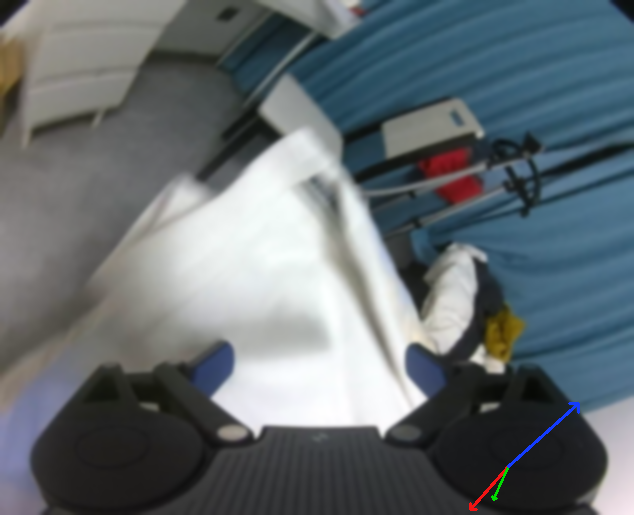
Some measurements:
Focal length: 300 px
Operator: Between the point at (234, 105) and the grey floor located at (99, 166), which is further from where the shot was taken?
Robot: point at (234, 105)
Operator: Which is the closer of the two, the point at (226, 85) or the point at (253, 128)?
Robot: point at (253, 128)
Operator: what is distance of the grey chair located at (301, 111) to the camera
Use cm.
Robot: 101.1
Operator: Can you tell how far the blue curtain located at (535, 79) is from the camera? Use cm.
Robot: 87.3
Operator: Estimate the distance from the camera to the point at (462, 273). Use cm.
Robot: 115.7
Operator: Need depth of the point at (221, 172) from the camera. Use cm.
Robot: 115.8
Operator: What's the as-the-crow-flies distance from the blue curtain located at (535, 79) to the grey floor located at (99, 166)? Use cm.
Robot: 180.5
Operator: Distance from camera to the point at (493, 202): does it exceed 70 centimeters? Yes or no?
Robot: yes
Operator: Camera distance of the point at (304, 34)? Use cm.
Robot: 116.1
